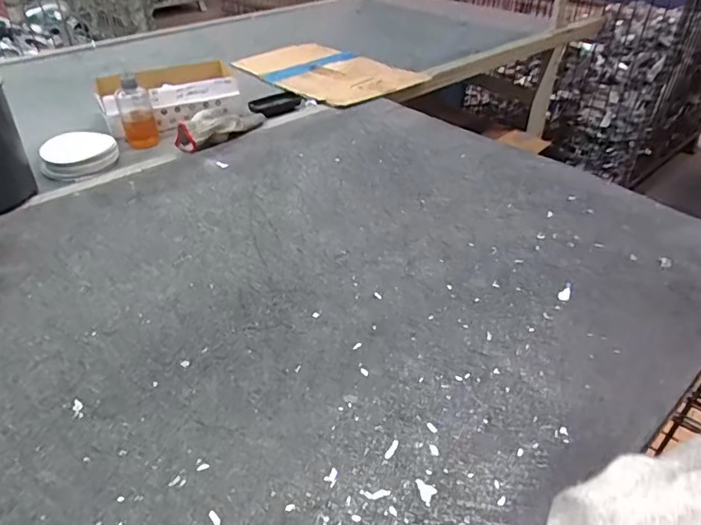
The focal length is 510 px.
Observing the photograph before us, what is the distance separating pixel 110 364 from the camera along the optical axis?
1.701 feet

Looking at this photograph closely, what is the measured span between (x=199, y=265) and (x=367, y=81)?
77.9 centimetres

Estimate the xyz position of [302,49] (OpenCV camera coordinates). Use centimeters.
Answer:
(-13.2, -59.2, 140.6)

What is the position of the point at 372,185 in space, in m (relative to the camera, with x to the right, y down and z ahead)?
(0.035, -0.124, 0.820)

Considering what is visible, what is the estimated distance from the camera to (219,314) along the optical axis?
0.581 m

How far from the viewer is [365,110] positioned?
1068 millimetres

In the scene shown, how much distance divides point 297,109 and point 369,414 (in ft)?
2.662

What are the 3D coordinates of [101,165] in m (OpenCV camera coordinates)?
(-0.420, -0.163, 0.854)

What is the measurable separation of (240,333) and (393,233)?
266 mm

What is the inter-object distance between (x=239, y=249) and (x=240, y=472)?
329 millimetres

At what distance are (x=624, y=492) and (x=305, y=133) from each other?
32.52 inches

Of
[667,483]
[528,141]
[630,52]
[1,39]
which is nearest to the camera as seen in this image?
[667,483]

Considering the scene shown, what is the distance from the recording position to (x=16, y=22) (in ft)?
6.386

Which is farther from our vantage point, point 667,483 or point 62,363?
point 62,363

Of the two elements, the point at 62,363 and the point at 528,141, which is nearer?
the point at 62,363

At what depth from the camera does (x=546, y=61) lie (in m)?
1.951

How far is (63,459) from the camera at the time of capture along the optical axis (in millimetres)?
435

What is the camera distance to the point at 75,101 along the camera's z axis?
1238mm

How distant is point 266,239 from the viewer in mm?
697

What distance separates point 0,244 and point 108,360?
1.018 feet

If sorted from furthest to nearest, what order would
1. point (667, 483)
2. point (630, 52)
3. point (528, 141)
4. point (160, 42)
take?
point (630, 52) > point (528, 141) > point (160, 42) > point (667, 483)

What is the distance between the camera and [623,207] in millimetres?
753

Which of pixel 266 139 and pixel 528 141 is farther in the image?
pixel 528 141
